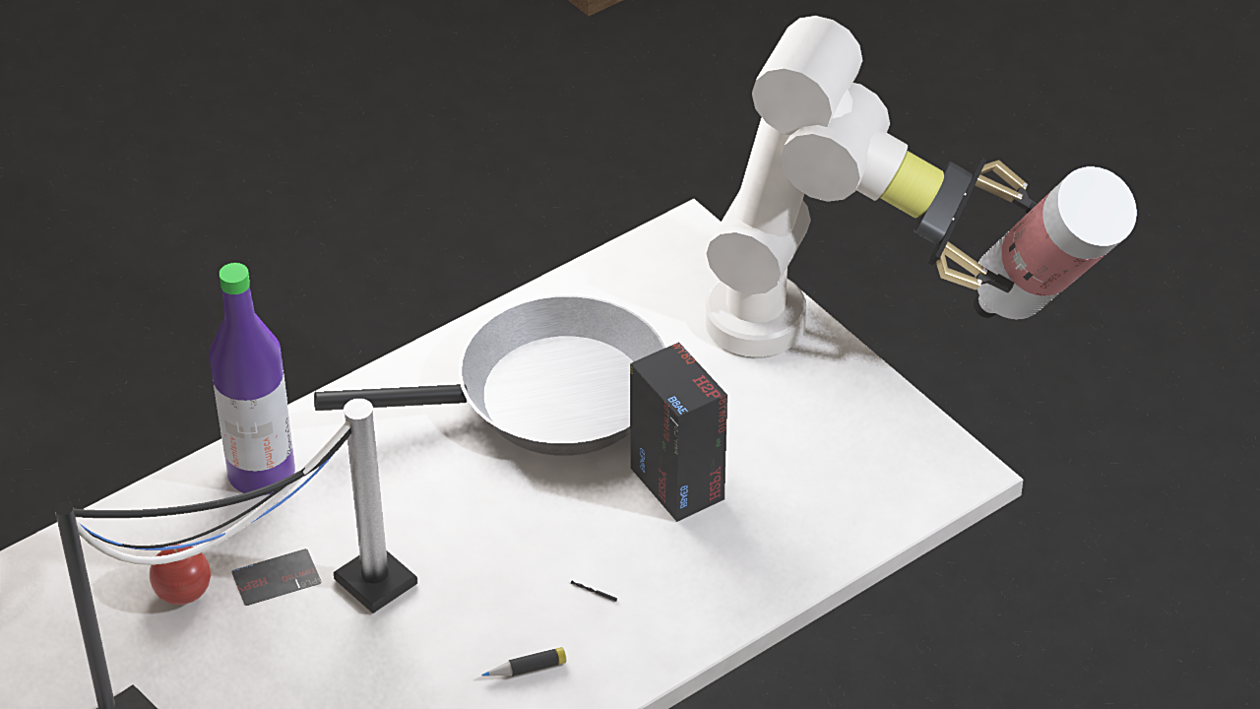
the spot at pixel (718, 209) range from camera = 4.68 m.
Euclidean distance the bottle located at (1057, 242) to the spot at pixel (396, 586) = 0.79 m.
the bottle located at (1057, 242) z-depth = 2.90 m.
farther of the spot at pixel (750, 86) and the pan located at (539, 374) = The spot at pixel (750, 86).
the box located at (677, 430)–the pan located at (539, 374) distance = 0.31 m.
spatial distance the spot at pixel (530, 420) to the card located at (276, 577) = 0.35 m.
